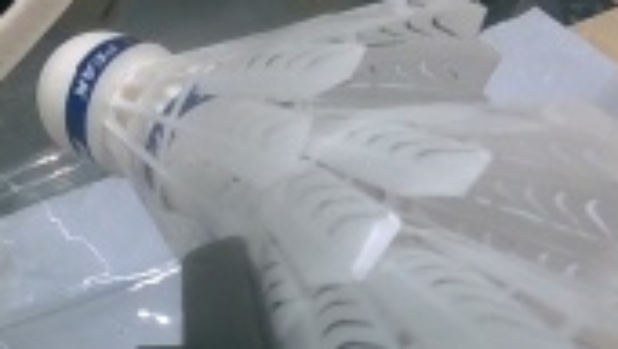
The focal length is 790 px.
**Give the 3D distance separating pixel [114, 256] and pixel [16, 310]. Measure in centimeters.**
5.2

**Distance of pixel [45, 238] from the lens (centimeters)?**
36.7

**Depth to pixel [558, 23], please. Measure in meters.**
0.494

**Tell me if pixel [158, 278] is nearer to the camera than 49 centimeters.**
yes

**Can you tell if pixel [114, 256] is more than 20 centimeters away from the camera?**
yes

